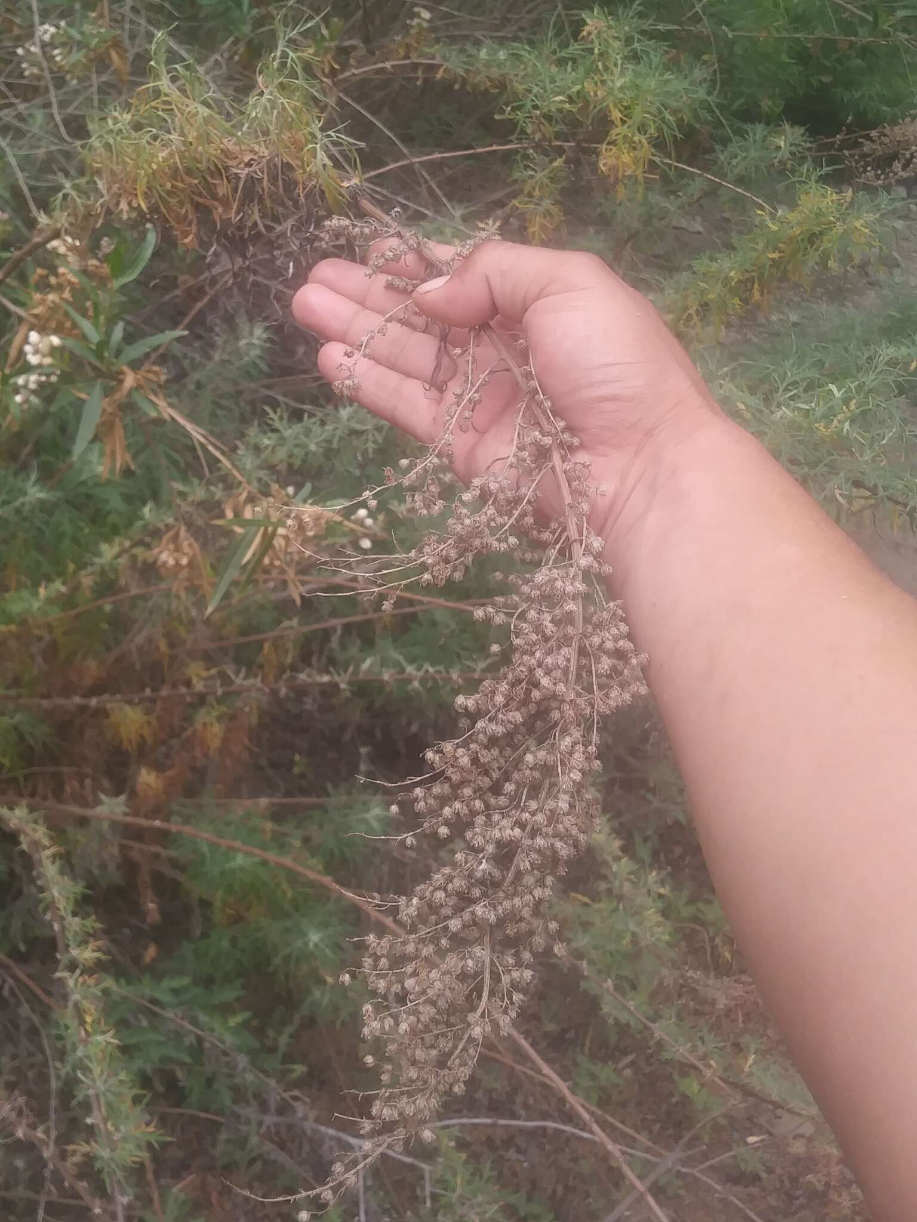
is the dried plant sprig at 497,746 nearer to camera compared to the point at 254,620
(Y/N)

Y

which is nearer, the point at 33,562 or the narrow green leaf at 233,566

The narrow green leaf at 233,566

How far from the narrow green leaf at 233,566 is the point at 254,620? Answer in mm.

Approximately 149 mm

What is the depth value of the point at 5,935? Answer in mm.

Approximately 592 mm

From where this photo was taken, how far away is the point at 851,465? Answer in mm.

Approximately 620 mm

